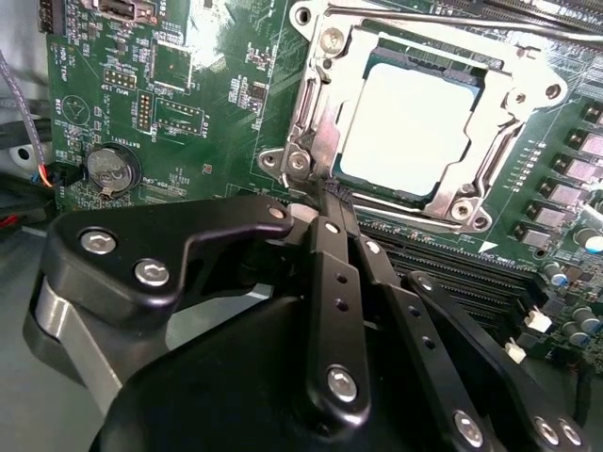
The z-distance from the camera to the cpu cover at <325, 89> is 13.6 centimetres.
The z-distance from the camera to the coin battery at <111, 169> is 16.0 centimetres.
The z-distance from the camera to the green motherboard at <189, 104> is 15.0 centimetres.
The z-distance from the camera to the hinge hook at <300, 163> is 15.1 centimetres.
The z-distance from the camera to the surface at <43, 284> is 7.4 centimetres.
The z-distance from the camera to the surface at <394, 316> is 9.2 centimetres.
